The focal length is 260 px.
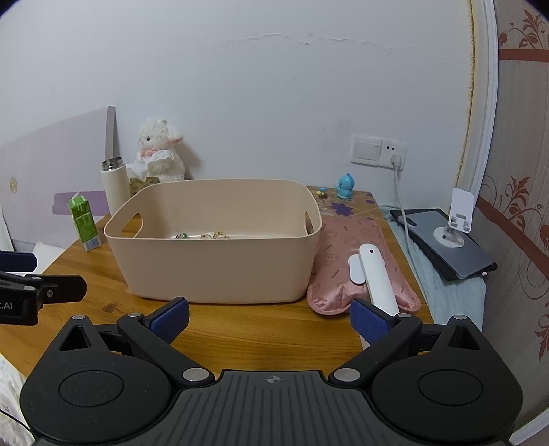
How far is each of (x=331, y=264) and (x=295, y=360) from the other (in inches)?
5.43

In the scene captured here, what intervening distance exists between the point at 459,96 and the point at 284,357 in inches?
33.51

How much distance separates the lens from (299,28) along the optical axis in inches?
20.43

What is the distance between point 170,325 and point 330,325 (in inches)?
10.32

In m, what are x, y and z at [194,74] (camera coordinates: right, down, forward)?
(-0.238, -0.485, 0.611)

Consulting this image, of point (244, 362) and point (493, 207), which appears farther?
point (493, 207)

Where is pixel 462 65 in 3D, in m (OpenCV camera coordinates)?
(0.576, -0.537, 0.486)

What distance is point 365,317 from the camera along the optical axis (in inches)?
4.39

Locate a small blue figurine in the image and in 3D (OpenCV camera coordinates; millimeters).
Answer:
(345, 187), at (192, -144, 674)

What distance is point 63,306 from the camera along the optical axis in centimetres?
30.8

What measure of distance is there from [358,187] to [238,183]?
17.79 inches

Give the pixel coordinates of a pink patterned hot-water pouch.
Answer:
[357,260]

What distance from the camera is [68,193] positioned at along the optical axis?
73.5cm

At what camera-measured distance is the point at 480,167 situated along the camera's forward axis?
1.990 feet

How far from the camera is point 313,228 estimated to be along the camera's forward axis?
1.180 ft

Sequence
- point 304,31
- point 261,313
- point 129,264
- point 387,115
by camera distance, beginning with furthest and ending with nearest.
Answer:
point 387,115 → point 304,31 → point 261,313 → point 129,264

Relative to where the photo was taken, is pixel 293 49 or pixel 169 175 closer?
pixel 293 49

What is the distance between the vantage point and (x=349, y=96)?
614 millimetres

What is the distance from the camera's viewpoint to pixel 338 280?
0.322 m
